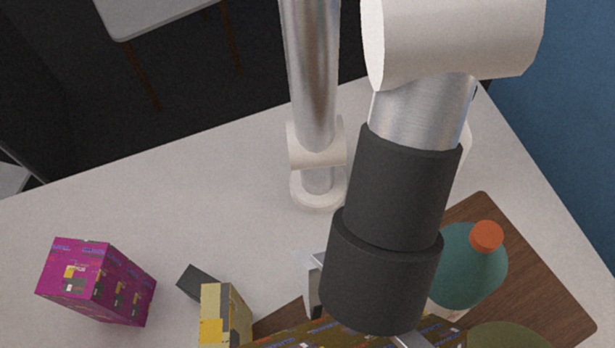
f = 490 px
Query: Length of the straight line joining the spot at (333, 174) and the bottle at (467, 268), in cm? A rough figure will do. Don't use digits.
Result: Thirty-two centimetres
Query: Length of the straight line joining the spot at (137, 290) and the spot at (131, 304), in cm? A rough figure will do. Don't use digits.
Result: Two centimetres
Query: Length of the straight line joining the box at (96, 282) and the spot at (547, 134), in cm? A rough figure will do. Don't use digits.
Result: Ninety-four centimetres
